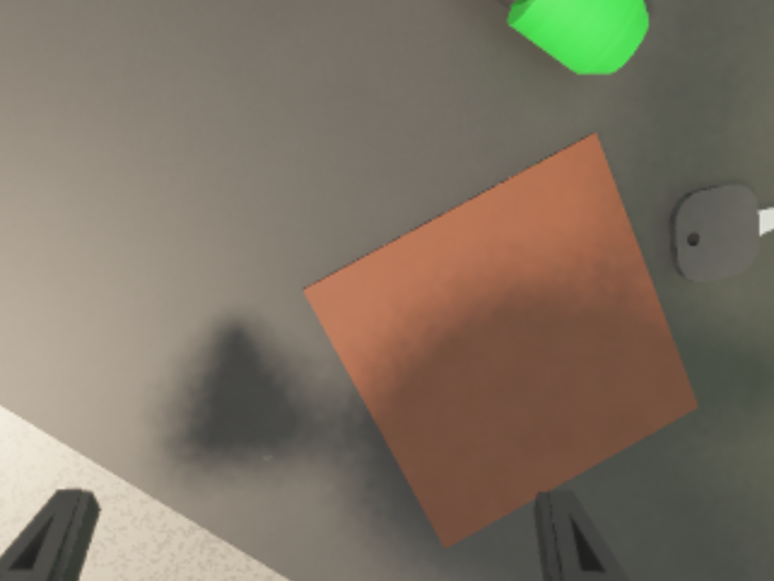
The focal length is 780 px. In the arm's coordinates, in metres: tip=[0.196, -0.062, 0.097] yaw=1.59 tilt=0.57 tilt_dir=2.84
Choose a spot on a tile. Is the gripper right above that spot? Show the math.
Tile: at (507, 341)
Spot straight below the gripper: (290, 389)
Offset right in the image ≈ 0.060 m
Offset up in the image ≈ 0.011 m
Image right, in the arm's axes = (cos(yaw), sin(yaw)) = (cos(1.59), sin(1.59)) = (-0.019, 1.000)
Image up, in the arm's axes = (-sin(yaw), cos(yaw)) = (-1.000, -0.019)
Move = offset right × image right + offset up × image up = 0.060 × (-0.019, 1.000) + 0.011 × (-1.000, -0.019) = (-0.012, 0.060) m
Target = tip + move = (0.196, -0.062) + (-0.012, 0.060) = (0.184, -0.002) m
Length of the move = √((-0.012)² + 0.060²) = 0.061 m
Lined up (within 0.02 m)? 0.061 ≥ 0.02, so no
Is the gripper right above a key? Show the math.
Key: at (729, 230)
Spot straight below the gripper: (290, 389)
Offset right in the image ≈ 0.125 m
Offset up in the image ≈ 0.041 m
Image right, in the arm's axes = (cos(yaw), sin(yaw)) = (cos(1.59), sin(1.59)) = (-0.019, 1.000)
Image up, in the arm's axes = (-sin(yaw), cos(yaw)) = (-1.000, -0.019)
Move = offset right × image right + offset up × image up = 0.125 × (-0.019, 1.000) + 0.041 × (-1.000, -0.019) = (-0.043, 0.124) m
Target = tip + move = (0.196, -0.062) + (-0.043, 0.124) = (0.153, 0.062) m
Length of the move = √((-0.043)² + 0.124²) = 0.131 m
Lined up (within 0.02 m)? 0.131 ≥ 0.02, so no
